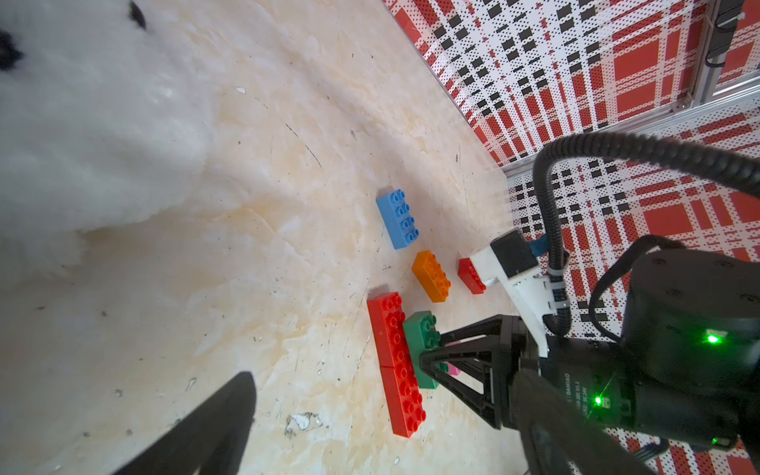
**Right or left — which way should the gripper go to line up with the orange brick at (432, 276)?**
right

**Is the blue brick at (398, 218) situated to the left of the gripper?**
No

